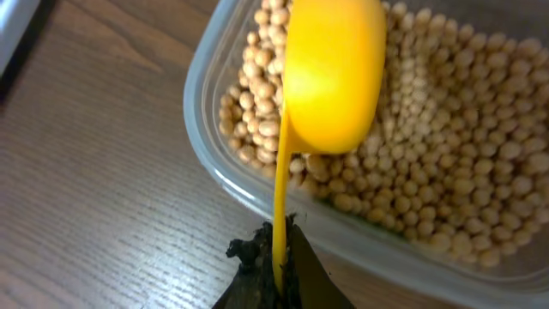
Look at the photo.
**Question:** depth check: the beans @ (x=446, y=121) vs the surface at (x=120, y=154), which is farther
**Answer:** The surface at (x=120, y=154)

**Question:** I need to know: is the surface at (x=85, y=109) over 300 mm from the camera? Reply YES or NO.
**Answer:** NO

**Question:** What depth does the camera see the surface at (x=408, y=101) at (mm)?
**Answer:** Roughly 124 mm

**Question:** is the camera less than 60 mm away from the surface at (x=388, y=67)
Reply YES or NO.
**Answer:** NO

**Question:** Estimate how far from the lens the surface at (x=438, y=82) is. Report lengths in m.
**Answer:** Roughly 0.124 m

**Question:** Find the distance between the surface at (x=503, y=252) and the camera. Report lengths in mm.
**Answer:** Roughly 109 mm

